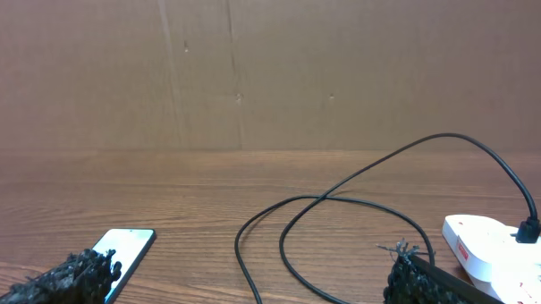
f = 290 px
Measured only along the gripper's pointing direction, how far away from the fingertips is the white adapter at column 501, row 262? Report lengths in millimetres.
Close to 124 millimetres.
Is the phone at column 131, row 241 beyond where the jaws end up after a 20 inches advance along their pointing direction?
no
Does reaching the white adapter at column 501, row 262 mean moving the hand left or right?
My answer: right.
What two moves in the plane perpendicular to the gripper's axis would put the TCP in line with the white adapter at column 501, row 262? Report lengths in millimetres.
Move 219 millimetres right and 117 millimetres down.
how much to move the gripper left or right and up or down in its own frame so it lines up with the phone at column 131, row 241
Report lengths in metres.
Move the gripper 0.165 metres left and 0.191 metres down.
